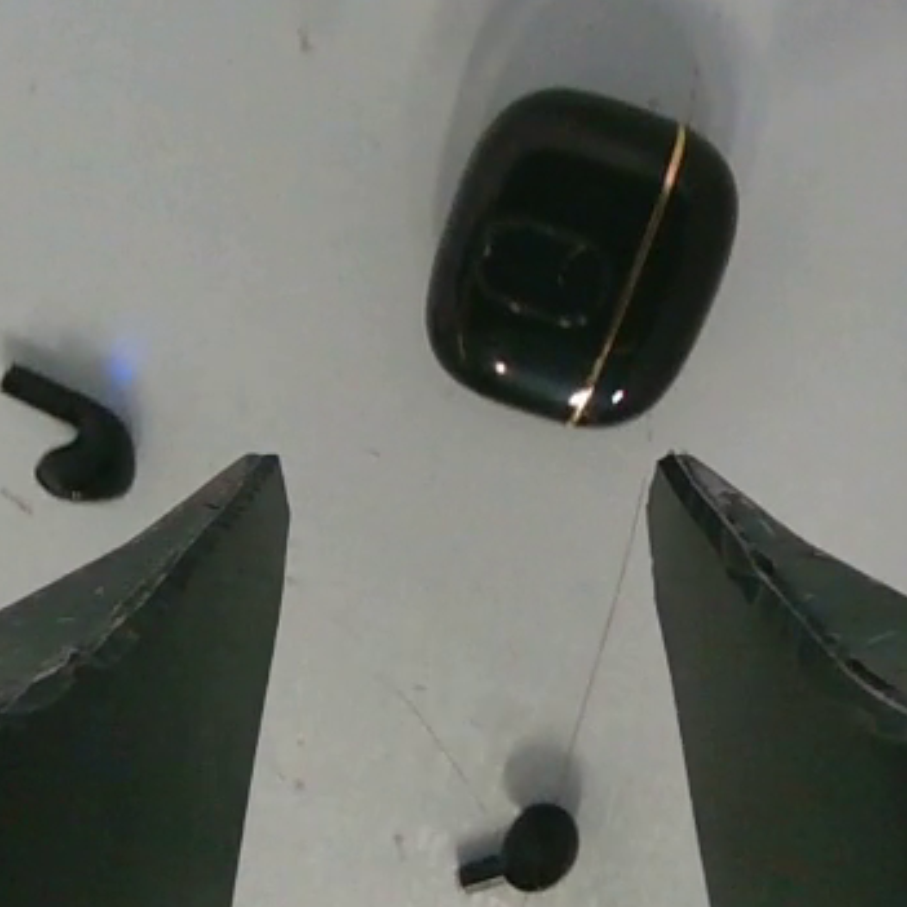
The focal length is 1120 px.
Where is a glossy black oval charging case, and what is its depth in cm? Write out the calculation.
Pixel: (587, 233)
Edge pixels: (529, 411), (631, 107)
Span in the image = √((631 - 529)² + (411 - 107)²) = 321 px
Physical span ≈ 5.2 cm
Distance from the camera = focal length · physical span / span in the image = 1120 · 5.2 / 321 = 18.1 cm
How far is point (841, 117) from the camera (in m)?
0.186
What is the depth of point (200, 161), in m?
0.196
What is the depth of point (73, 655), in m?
0.080
